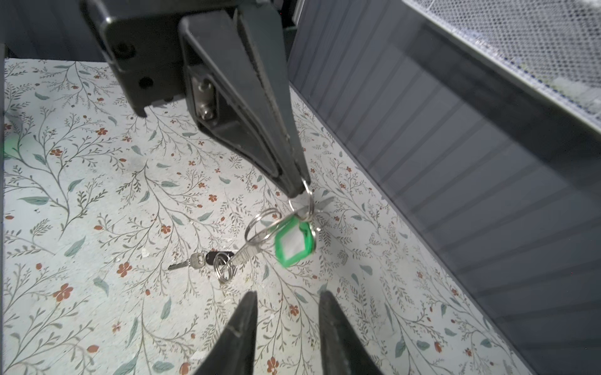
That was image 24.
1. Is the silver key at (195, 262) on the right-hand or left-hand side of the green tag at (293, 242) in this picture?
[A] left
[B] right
[A] left
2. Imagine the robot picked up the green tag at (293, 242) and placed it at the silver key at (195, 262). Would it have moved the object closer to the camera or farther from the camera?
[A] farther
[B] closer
[A] farther
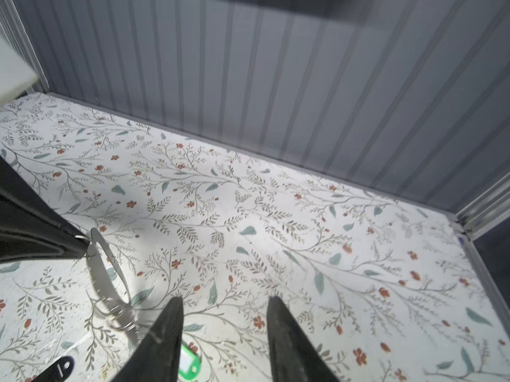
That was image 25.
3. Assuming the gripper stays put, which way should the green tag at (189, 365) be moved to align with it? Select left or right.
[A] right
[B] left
[A] right
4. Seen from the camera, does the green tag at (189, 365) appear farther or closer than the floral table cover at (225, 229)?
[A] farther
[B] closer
[B] closer
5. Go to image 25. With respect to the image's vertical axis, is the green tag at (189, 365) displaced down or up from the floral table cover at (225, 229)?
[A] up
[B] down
[B] down
